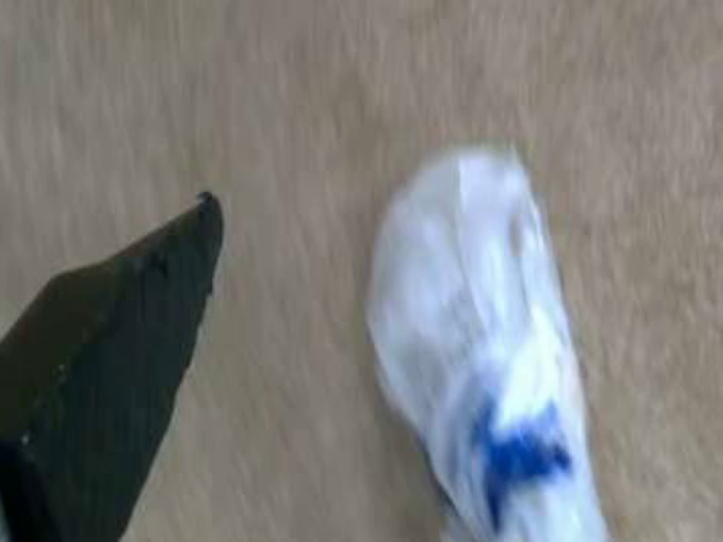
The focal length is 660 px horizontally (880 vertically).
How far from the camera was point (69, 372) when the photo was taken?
0.275 ft

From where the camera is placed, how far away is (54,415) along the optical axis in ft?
0.265

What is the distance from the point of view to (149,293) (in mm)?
101

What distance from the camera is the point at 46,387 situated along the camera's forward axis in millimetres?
82

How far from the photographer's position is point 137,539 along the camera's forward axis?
27.8 centimetres

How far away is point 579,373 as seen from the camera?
13.84 inches

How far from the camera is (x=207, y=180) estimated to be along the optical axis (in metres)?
0.296

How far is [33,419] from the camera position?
7.8cm

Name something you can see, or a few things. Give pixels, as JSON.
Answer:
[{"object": "white-and-blue wrapper", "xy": [495, 373]}]
